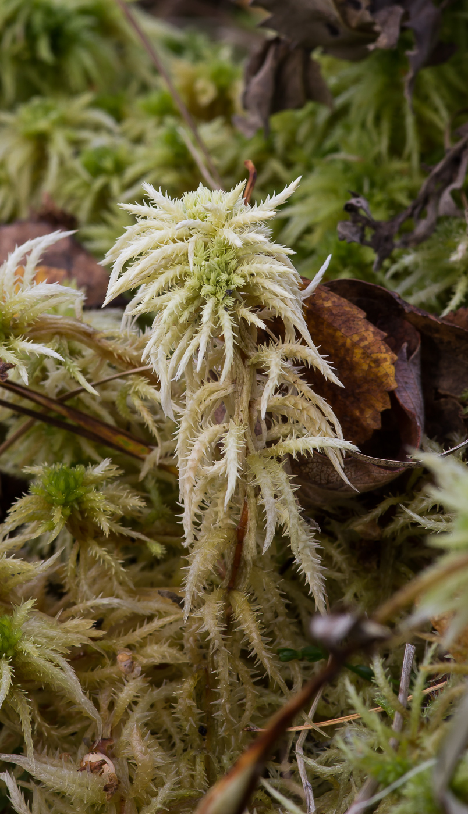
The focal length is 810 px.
**Question:** Tell me how far into the scene the sphagnum moss near [228, 375] sits, measured from the camera. Give it in cm. Format: JSON
**Answer:** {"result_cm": 8.1}

**Question:** How far away from the viewer does the curled dry leaf near [279, 83] sit in cm? Format: JSON
**Answer:** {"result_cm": 12.5}

**Question:** depth from camera for the thin brown twig near [347, 717]
Give it in cm. Format: JSON
**Answer:** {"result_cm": 8.1}

**Question:** Is it the spot at pixel [239, 421] or the spot at pixel [95, 74] that's closer to the camera? Format: JSON
**Answer:** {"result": "spot at pixel [239, 421]"}

**Question:** The sphagnum moss near [228, 375] and the thin brown twig near [347, 717]: distance in cm? Format: JSON
**Answer:** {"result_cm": 3.6}

**Question:** I'm checking: the spot at pixel [307, 163] further than 8.5 centimetres from the camera? Format: JSON
**Answer:** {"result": true}

**Question:** distance from camera to the spot at pixel [89, 571] in cm? Format: JSON
**Answer:** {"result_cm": 9.1}

